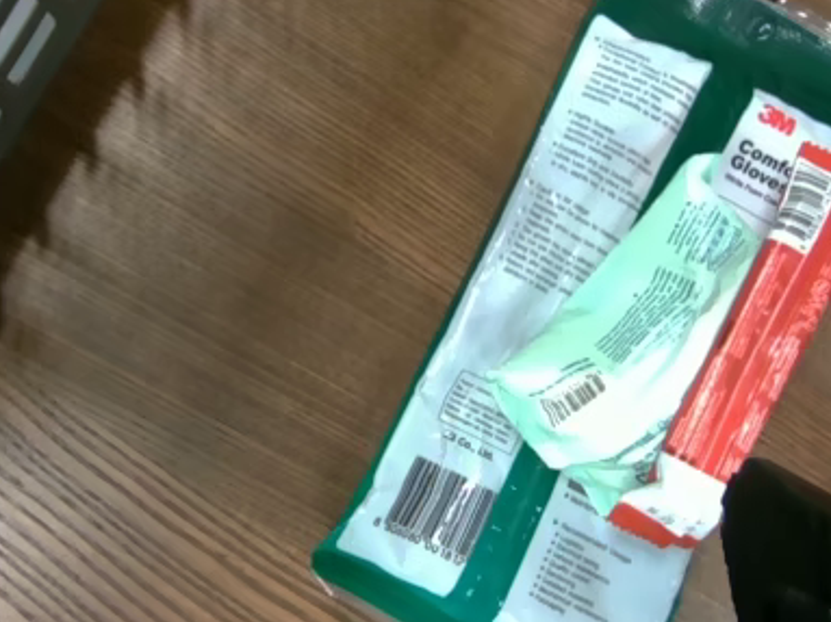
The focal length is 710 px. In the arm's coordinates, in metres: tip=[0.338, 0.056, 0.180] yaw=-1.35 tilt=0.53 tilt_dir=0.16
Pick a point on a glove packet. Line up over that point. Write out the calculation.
Glove packet: pixel (615, 300)
Going straight down, the gripper lands at: (337, 374)
Offset right in the image ~ 0.100 m
Offset up in the image ~ 0.031 m
Image right, in the arm's axes = (cos(yaw), sin(yaw)) = (cos(-1.35), sin(-1.35)) = (0.219, -0.976)
Image up, in the arm's axes = (-sin(yaw), cos(yaw)) = (0.976, 0.219)
Move = offset right * image right + offset up * image up = 0.100 * (0.219, -0.976) + 0.031 * (0.976, 0.219) = (0.052, -0.091) m
Goal = tip + move = (0.338, 0.056) + (0.052, -0.091) = (0.390, -0.035) m
Distance to move = sqrt(0.052**2 + (-0.091)**2) = 0.105 m
Lined up already (within 0.02 m)? 0.105 >= 0.02, so no
